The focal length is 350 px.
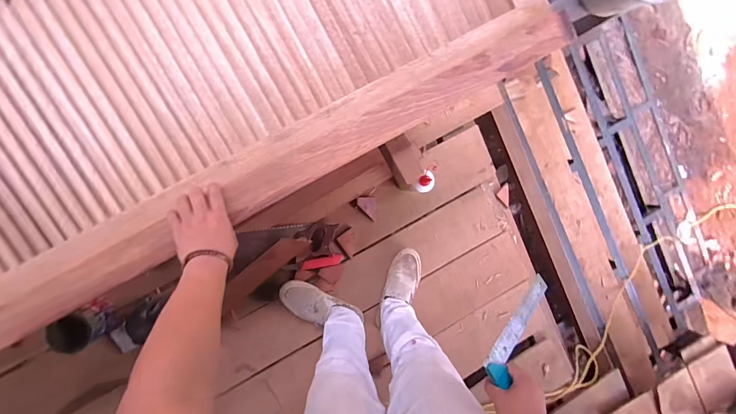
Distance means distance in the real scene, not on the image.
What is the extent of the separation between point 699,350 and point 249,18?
1.897 meters

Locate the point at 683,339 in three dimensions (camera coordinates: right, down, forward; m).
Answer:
(1.695, 0.710, 1.881)

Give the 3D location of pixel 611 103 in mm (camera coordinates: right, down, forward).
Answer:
(1338, -567, 1920)

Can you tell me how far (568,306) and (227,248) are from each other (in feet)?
4.663

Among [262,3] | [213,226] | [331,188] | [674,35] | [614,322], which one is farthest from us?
[674,35]

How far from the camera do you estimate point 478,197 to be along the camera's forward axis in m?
1.227

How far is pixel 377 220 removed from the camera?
1.170 meters

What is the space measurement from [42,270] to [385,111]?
64.0cm

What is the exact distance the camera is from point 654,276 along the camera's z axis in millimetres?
1906

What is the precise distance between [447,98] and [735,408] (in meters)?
1.805

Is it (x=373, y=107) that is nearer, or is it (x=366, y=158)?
(x=373, y=107)

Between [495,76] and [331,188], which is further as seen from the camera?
[331,188]

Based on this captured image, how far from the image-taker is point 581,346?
4.658 feet

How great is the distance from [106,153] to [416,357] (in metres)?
0.694

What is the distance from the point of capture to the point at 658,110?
2.040 metres

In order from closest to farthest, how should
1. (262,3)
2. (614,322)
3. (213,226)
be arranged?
(213,226)
(262,3)
(614,322)

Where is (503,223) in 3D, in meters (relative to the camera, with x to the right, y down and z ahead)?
(0.485, 0.061, 1.257)

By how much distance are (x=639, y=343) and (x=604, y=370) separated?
0.526m

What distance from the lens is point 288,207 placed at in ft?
3.540

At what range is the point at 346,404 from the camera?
647 millimetres

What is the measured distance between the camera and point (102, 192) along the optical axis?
59.5cm

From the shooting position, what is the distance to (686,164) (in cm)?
218.6

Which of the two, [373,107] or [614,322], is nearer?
[373,107]
